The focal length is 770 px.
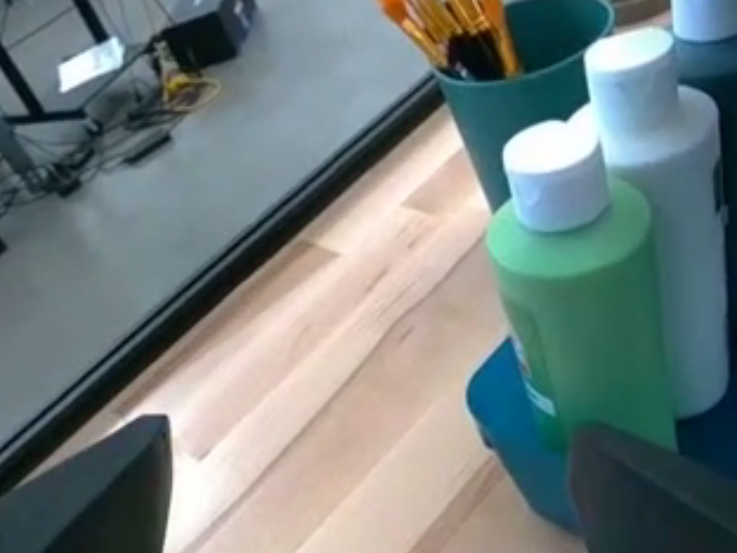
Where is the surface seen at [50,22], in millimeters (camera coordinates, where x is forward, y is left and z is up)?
(4045, 1717, 1368)

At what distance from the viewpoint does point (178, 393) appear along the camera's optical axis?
450mm

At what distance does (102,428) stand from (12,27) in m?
4.12

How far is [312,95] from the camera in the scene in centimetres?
271.7

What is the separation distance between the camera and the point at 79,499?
76mm

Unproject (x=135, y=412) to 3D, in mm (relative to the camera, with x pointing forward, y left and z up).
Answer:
(451, 142, -83)

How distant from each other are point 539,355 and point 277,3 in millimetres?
3585

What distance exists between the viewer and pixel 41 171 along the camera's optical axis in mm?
2830

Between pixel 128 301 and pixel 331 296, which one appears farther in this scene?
pixel 128 301

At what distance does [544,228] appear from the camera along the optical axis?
0.747 ft

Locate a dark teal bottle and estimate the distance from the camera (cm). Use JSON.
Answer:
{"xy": [735, 121], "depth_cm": 28.8}

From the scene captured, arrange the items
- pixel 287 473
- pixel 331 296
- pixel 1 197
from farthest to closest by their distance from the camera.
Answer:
pixel 1 197 > pixel 331 296 > pixel 287 473

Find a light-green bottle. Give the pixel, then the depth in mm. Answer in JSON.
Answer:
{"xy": [579, 289], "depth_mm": 228}

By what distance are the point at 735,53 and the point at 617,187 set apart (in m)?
0.08

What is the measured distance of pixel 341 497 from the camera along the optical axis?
35.8 centimetres

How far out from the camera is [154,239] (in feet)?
7.64

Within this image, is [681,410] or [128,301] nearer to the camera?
[681,410]

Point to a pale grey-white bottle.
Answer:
(669, 216)

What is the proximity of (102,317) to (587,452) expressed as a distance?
2152 millimetres

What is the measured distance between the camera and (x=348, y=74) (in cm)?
275.1
